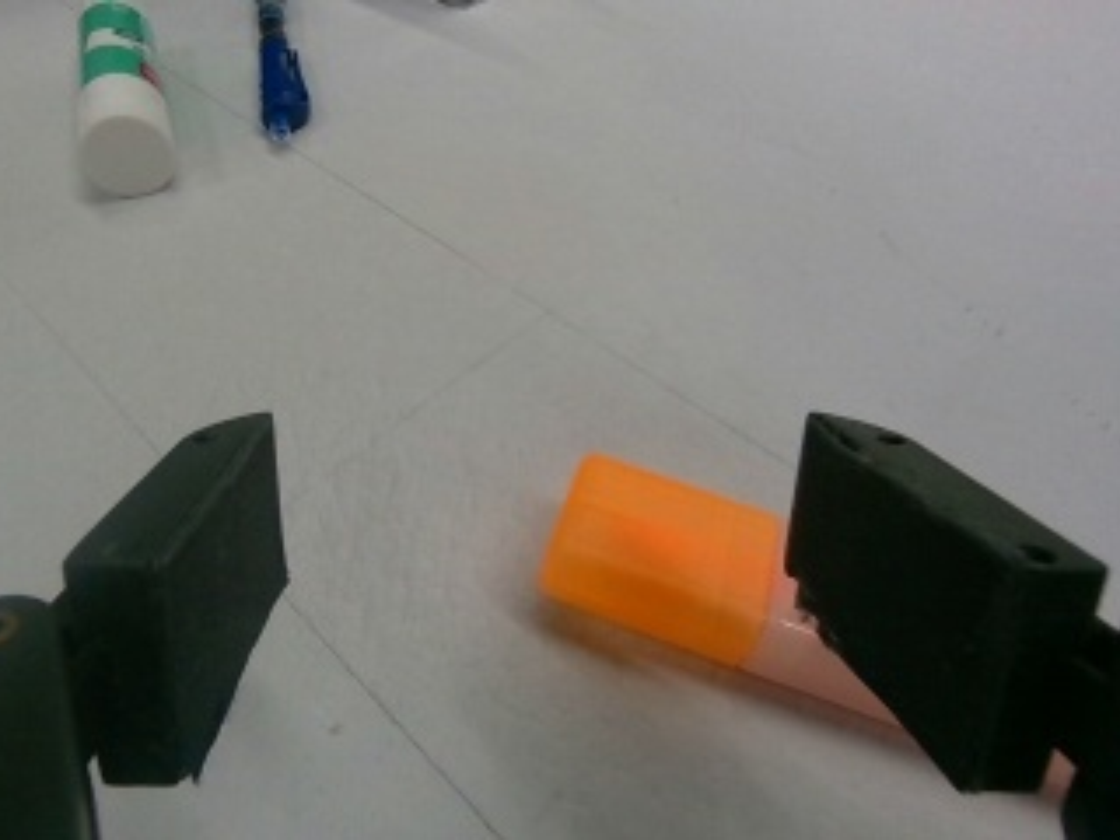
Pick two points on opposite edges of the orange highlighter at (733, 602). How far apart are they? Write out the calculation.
True size ≈ 2.7 cm
Endpoints: (712, 660), (766, 512)
Size in pixels = √((766 - 712)² + (660 - 512)²) = 158 px
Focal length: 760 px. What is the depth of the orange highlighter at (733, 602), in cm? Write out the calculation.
Distance from the camera = focal length · true size / size in pixels = 760 · 2.7 / 158 = 13.0 cm
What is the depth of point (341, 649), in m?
0.136
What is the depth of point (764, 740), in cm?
12.5
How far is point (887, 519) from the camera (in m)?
0.079
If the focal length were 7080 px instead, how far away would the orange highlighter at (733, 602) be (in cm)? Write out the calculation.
Distance from the camera = focal length · true size / size in pixels = 7080 · 2.7 / 158 = 121.0 cm
